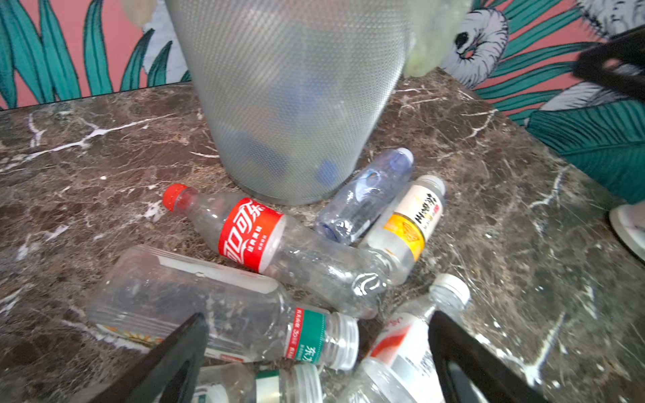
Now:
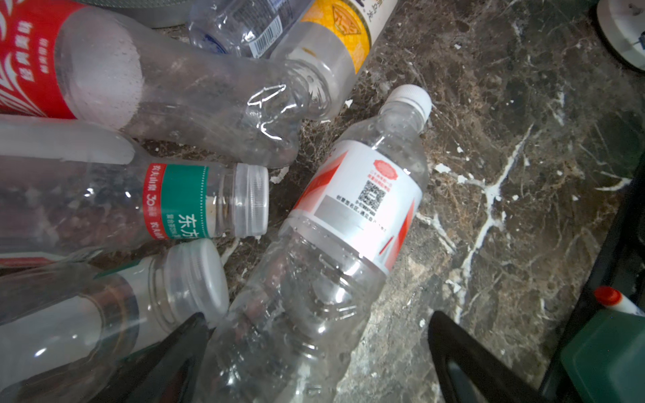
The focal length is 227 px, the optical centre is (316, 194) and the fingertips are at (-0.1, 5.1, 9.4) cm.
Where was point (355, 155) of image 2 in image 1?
[417, 329]
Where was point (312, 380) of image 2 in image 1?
out of view
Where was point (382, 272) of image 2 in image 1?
out of view
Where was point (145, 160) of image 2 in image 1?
[292, 304]
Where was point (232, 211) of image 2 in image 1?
[337, 350]
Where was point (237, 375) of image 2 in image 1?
out of view
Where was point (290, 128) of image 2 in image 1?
[374, 298]
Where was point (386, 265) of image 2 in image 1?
out of view
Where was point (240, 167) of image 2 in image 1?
[341, 318]
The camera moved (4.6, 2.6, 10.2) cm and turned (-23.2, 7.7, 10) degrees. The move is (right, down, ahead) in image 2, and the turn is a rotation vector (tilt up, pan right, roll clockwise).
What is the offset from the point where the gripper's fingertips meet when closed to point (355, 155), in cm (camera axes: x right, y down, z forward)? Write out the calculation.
Match in image 1: (417, 329)
Lens distortion: small, but non-square pixels can throw off triangulation
Estimated depth ≈ 12.0 cm
Right of the camera ≈ 2.1 cm
Down from the camera ≈ -1.9 cm
From the fingertips = (right, down, depth) − fingertips = (2.1, -1.9, 12.0) − (-0.1, 5.1, 9.4) = (2.2, -7.0, 2.6) cm
Between the fingers? no
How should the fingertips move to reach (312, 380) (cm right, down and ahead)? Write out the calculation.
Match in image 1: out of view, so can't triangulate
Estimated depth ≈ 9.2 cm
Right of the camera ≈ -0.1 cm
Down from the camera ≈ 7.1 cm
From the fingertips = (right, down, depth) − fingertips = (-0.1, 7.1, 9.2) − (-0.1, 5.1, 9.4) = (0.0, 2.0, -0.2) cm
Between the fingers? maybe
